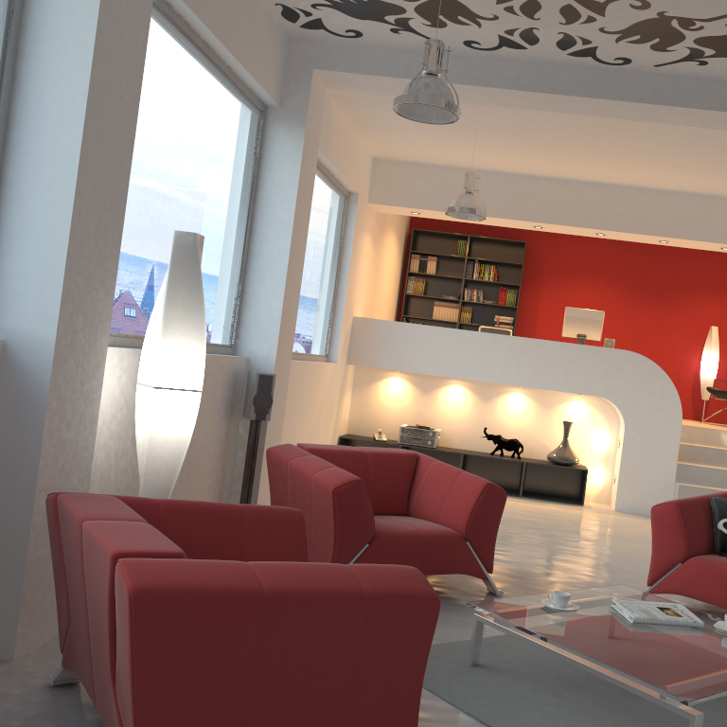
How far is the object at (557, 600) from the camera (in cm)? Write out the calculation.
Edge pixels: (545, 607), (578, 605)
Actual size ~ 14.8 cm
Size in the image = sqrt((578 - 545)**2 + (607 - 605)**2) = 33 px
Focal length ~ 840 px
Depth = focal length * actual size / size in the image = 840 * 14.8 / 33 = 376.7 cm
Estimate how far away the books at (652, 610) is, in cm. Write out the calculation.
Edge pixels: (613, 608), (697, 617)
Actual size ~ 39.1 cm
Size in the image = sqrt((697 - 613)**2 + (617 - 608)**2) = 84 px
Depth = focal length * actual size / size in the image = 840 * 39.1 / 84 = 391.0 cm
